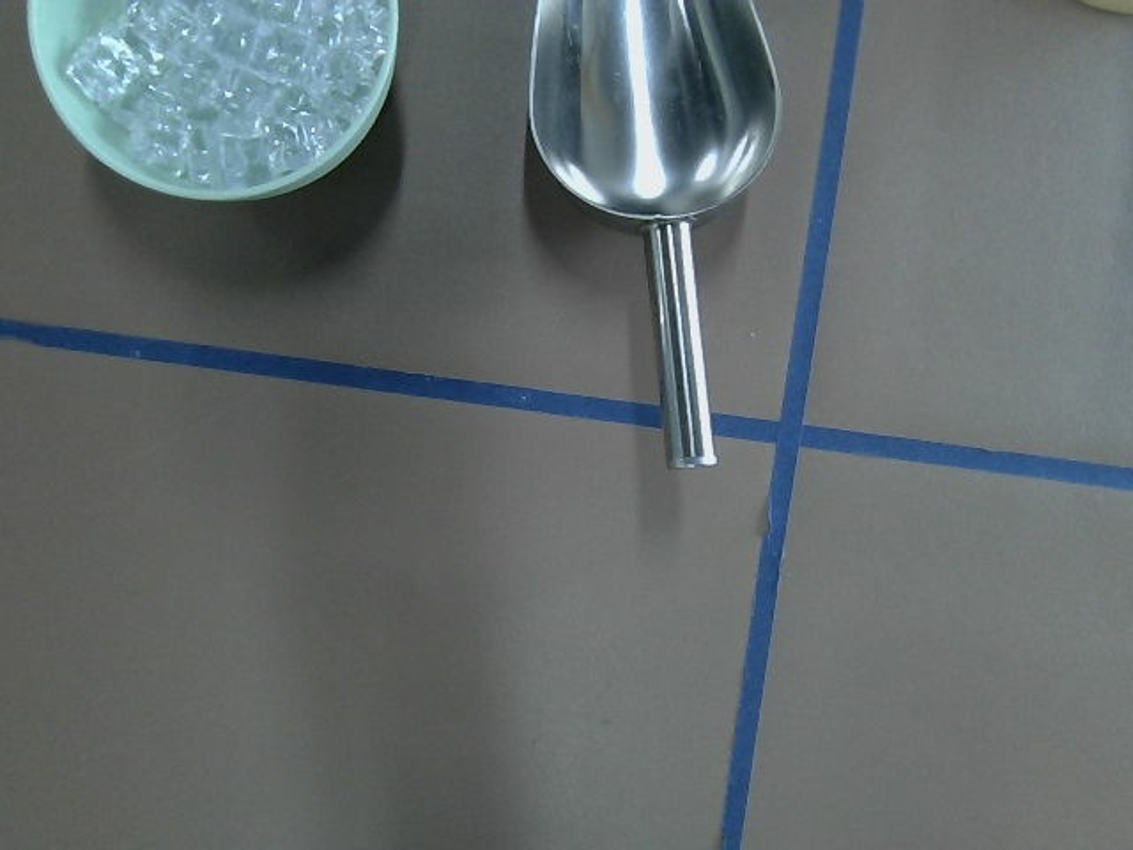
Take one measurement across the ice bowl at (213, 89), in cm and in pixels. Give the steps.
True size ≈ 12.3 cm
Edges: (48, 100), (385, 100)
Apparent size = 385 − 48 = 337 px
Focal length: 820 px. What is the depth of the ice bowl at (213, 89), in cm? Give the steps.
Distance = focal length × true size / apparent size = 820 × 12.3 / 337 = 29.9 cm
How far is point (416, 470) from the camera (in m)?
0.36
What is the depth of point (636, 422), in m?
0.36
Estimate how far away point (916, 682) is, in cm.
36.8
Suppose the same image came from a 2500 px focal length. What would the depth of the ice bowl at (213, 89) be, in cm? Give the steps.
Distance = focal length × true size / apparent size = 2500 × 12.3 / 337 = 91.2 cm
